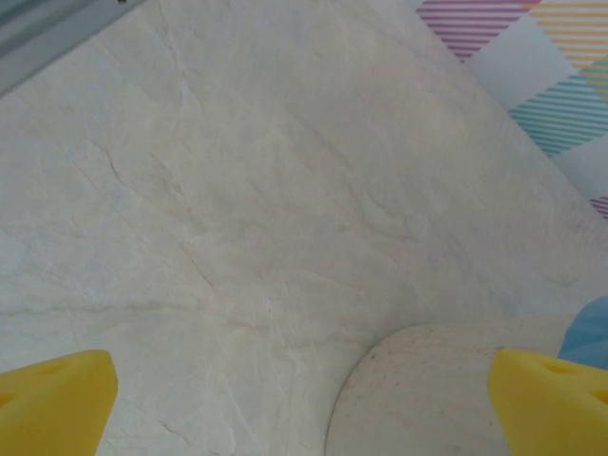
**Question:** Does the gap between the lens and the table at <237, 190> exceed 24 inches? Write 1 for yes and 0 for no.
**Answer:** 0

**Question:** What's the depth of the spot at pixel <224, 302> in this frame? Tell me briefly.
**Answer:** Depth: 11.3 inches.

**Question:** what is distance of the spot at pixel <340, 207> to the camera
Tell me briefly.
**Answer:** 13.6 inches.

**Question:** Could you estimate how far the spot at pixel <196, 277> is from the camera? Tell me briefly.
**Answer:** About 11.1 inches from the camera.

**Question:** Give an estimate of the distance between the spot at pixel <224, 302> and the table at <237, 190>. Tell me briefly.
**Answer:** roughly 3.6 inches

